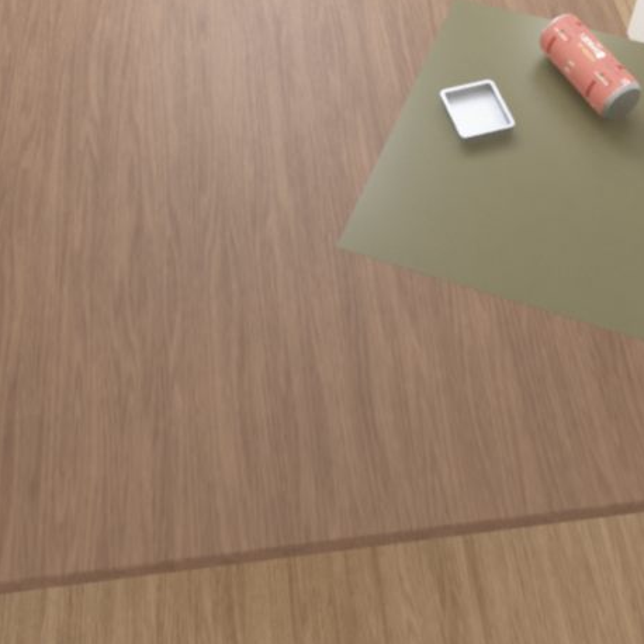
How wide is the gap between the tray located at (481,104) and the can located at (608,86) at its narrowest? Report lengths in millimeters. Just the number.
78
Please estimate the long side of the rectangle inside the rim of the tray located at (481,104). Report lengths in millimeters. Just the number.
68
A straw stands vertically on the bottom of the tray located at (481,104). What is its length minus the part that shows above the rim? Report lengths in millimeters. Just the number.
11
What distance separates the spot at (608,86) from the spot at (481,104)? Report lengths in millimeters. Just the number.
142
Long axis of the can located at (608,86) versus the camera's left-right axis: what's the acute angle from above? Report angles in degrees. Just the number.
64
